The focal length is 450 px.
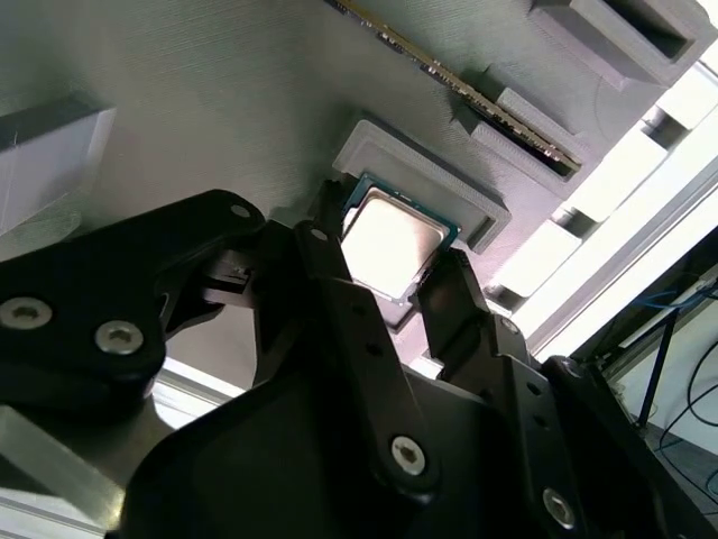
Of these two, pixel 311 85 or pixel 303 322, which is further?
pixel 311 85

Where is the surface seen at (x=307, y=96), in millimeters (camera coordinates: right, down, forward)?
(-15, -53, 137)

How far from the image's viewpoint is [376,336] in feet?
0.277

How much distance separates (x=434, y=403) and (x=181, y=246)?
0.058 meters

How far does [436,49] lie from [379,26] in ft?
0.090

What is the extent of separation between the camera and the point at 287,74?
0.133 m

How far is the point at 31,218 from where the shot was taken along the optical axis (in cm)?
16.2

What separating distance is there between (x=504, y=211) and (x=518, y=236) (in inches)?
0.82

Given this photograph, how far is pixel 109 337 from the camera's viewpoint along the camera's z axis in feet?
0.211

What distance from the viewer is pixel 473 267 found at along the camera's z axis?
0.166 m

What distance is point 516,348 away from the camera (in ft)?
0.362

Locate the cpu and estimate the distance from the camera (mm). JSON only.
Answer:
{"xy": [388, 238], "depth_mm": 145}

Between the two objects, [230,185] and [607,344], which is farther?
[607,344]

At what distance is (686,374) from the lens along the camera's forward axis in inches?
45.07

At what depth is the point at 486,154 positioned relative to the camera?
0.143 meters

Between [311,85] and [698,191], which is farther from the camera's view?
[698,191]

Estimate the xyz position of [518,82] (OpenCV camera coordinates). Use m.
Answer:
(0.048, -0.055, 0.133)

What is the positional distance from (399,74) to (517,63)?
0.035 metres
